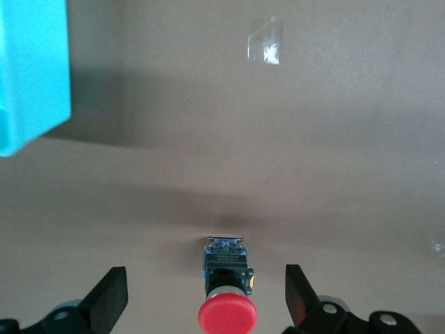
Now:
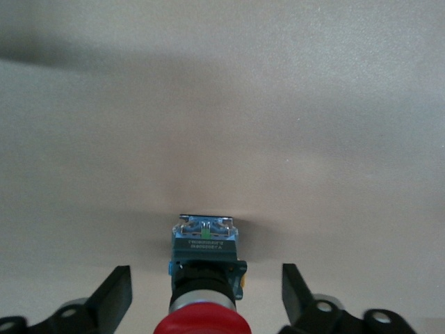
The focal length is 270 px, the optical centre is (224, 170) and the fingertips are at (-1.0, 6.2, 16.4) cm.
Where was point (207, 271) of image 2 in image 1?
[229, 275]
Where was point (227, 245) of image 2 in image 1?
[241, 258]
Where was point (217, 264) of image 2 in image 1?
[234, 270]
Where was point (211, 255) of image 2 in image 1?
[230, 265]
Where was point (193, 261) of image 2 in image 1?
[219, 269]
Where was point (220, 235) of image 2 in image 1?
[236, 251]
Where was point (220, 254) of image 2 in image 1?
[236, 264]
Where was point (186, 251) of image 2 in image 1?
[214, 262]
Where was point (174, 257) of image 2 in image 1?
[206, 266]
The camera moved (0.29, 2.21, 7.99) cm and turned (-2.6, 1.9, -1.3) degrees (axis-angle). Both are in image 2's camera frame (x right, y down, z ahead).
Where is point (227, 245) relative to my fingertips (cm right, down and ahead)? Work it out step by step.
Same point in image 1: (241, 258)
Lens distortion: small
Corrected for the turn = (241, 258) rotated by (2.6, -1.9, 1.3) degrees = (230, 245)
Disparity in x = 230 - 227 = 3 px, too small to triangulate
Depth ~ 15.6 cm
Right of the camera = (x - centre x) * depth / focal length = (227 - 224) * 15.6 / 270 = 0.2 cm
Down from the camera = (y - centre y) * depth / focal length = (245 - 170) * 15.6 / 270 = 4.3 cm
From the fingertips = (right, down, depth) - fingertips = (0.2, 4.3, 15.6) - (-1.0, 6.2, 16.4) = (1.2, -1.9, -0.8) cm
Between the fingers? no
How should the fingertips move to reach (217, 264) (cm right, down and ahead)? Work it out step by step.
Same point in image 1: (234, 270)
Lens distortion: small
Corrected for the turn = (234, 270) rotated by (2.6, -1.9, 1.3) degrees = (223, 256)
Disparity in y = 256 - 264 = -8 px, too small to triangulate
Depth ~ 14.6 cm
Right of the camera = (x - centre x) * depth / focal length = (217 - 224) * 14.6 / 270 = -0.4 cm
Down from the camera = (y - centre y) * depth / focal length = (264 - 170) * 14.6 / 270 = 5.1 cm
From the fingertips = (right, down, depth) - fingertips = (-0.4, 5.1, 14.6) - (-1.0, 6.2, 16.4) = (0.6, -1.1, -1.8) cm
Between the fingers? maybe
